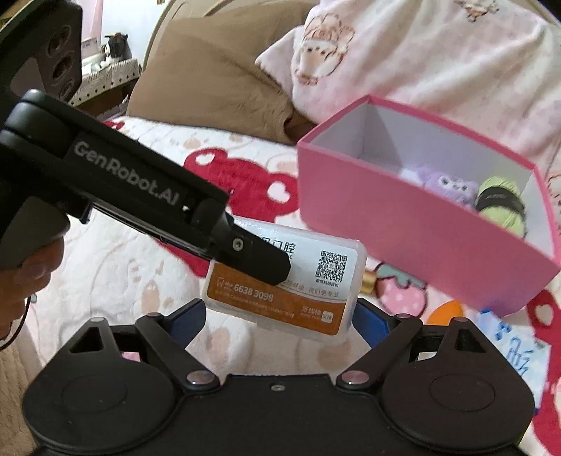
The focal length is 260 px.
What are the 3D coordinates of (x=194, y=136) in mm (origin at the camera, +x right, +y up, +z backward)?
(-159, 209, -464)

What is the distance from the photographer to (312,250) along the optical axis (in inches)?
4.75

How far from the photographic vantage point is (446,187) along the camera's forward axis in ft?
0.938

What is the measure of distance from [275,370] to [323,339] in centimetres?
9.6

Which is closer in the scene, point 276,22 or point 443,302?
point 443,302

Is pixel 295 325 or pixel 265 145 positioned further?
pixel 265 145

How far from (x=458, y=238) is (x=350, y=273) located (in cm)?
15.2

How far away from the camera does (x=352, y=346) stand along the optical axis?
0.199 metres

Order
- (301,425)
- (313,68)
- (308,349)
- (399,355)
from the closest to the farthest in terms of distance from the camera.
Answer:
(301,425) → (399,355) → (308,349) → (313,68)

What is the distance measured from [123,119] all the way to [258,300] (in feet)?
2.399

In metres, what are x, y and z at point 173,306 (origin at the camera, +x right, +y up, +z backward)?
(-0.093, -0.057, -0.221)

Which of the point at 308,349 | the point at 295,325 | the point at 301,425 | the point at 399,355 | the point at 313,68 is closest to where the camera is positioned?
the point at 301,425

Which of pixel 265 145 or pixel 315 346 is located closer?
pixel 315 346

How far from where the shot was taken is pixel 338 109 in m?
0.382

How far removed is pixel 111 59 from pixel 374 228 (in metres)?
1.627

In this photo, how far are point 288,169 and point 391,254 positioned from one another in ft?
0.653

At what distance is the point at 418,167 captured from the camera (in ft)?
1.137

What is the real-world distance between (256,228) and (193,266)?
5.93 inches

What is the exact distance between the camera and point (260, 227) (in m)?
0.128

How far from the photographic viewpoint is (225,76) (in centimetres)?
43.8

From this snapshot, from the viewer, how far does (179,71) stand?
48.6cm

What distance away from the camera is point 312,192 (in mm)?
249

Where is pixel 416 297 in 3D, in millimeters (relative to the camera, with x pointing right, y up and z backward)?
(136, -52, -224)
